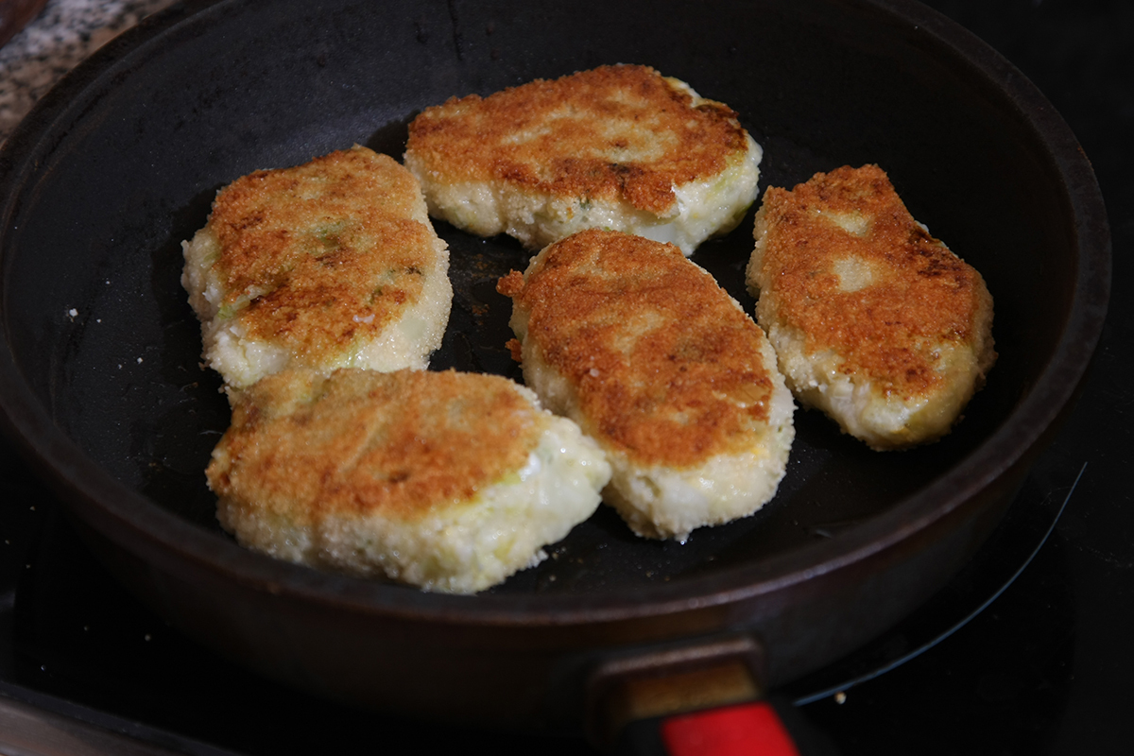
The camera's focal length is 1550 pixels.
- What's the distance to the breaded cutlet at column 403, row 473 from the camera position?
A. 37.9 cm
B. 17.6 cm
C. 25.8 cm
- A. 37.9 cm
